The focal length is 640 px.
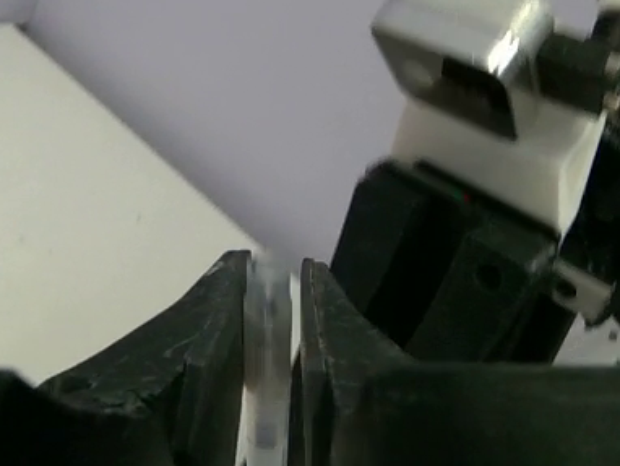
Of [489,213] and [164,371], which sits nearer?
[164,371]

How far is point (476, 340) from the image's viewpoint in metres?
0.175

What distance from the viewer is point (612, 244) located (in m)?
0.251

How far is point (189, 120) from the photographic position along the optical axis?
0.866 m

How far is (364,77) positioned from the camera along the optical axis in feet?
2.465

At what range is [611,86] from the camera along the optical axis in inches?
6.39

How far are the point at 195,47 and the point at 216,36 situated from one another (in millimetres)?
37

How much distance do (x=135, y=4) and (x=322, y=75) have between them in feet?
0.932

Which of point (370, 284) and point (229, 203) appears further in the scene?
point (229, 203)

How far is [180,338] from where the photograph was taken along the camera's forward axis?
94 mm

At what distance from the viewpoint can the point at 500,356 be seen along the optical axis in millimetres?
184

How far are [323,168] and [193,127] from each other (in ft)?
0.638

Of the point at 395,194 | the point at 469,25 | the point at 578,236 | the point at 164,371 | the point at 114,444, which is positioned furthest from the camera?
the point at 578,236

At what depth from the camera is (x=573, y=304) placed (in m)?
0.188

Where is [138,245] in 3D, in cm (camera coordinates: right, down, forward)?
(-19.1, 1.4, 70.8)

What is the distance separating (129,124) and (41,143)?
186 millimetres

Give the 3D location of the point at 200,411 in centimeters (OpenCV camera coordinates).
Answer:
(-1.3, 2.2, 7.8)

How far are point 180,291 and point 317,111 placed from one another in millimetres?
278

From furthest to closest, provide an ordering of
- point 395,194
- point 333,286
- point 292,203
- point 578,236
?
1. point 292,203
2. point 578,236
3. point 395,194
4. point 333,286

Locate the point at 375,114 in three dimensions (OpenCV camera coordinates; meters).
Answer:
(0.079, -0.143, 0.762)

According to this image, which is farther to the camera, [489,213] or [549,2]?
[549,2]

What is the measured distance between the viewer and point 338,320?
0.103m
